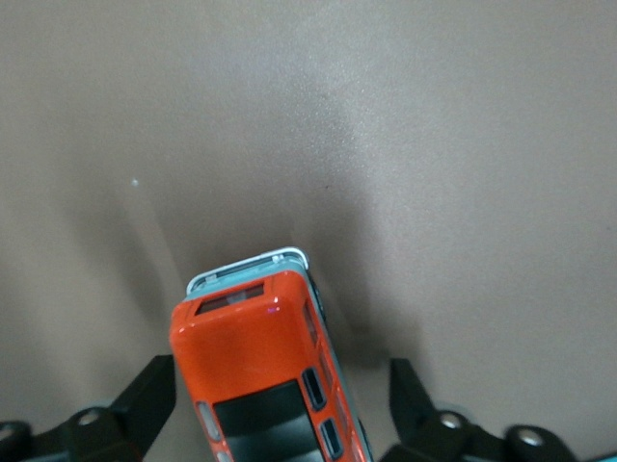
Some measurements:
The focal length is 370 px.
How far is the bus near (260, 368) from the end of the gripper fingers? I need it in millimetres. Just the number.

57

